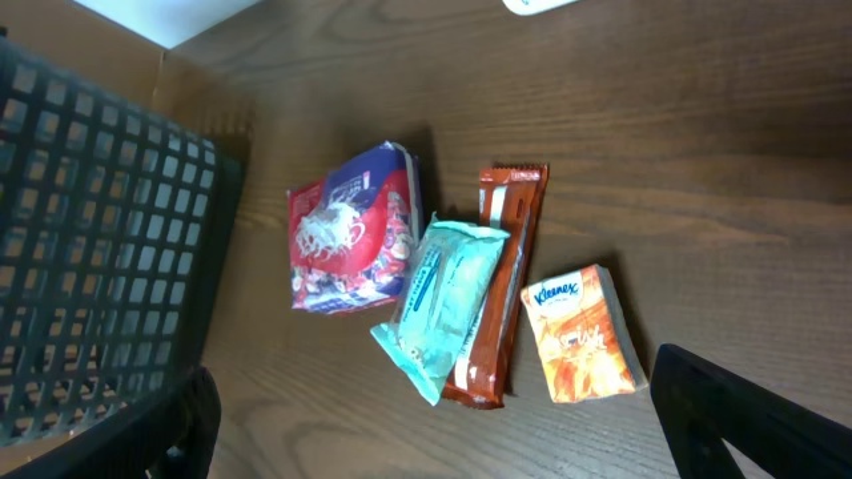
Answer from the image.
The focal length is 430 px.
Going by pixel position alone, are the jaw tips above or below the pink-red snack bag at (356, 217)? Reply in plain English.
The jaw tips appear below the pink-red snack bag at (356, 217) in the photo.
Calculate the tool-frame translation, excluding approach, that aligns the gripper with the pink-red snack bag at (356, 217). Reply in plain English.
The sideways and vertical offset from the gripper's axis to the pink-red snack bag at (356, 217) is 5.3 centimetres left and 5.5 centimetres down.
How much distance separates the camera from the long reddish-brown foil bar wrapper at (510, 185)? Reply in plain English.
The depth is 31.7 centimetres.
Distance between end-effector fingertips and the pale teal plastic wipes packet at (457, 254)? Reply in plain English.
Looks like 20.5 centimetres.
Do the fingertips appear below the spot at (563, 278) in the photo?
Yes.
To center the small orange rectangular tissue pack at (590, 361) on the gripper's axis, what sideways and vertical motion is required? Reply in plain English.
Move the gripper 9.6 centimetres right and 9.6 centimetres down.
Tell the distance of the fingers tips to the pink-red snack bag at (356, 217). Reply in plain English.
It's 25.5 centimetres.
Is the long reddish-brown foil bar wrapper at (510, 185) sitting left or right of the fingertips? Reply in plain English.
Pretty sure it's right.
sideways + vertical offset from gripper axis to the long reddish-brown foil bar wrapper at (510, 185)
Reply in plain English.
The sideways and vertical offset from the gripper's axis to the long reddish-brown foil bar wrapper at (510, 185) is 6.3 centimetres right and 2.6 centimetres down.
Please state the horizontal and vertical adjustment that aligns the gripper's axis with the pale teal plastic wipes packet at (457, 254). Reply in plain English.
To center the pale teal plastic wipes packet at (457, 254) on the tool axis, the gripper moves 2.3 centimetres right and 6.3 centimetres down.
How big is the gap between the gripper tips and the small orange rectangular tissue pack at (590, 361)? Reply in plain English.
18.4 centimetres.
